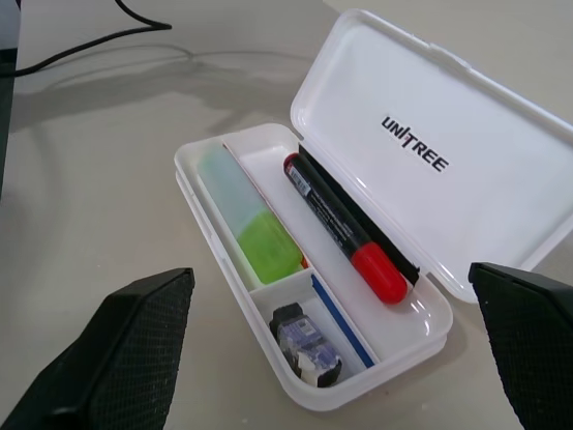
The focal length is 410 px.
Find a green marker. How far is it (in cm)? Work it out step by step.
Pixel: (272, 254)
Edges: (227, 225), (264, 203)
Apparent size = √((264 - 227)² + (225 - 203)²) = 43 px
Real size ≈ 2.7 cm
Distance from the camera = focal length × real size / apparent size = 410 × 2.7 / 43 = 25.7 cm
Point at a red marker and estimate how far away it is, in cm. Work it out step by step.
Pixel: (369, 259)
Edges: (333, 237), (355, 220)
Apparent size = √((355 - 333)² + (237 - 220)²) = 28 px
Real size ≈ 1.7 cm
Distance from the camera = focal length × real size / apparent size = 410 × 1.7 / 28 = 24.9 cm
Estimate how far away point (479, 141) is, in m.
0.206
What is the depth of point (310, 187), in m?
0.271
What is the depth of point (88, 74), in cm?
41.5
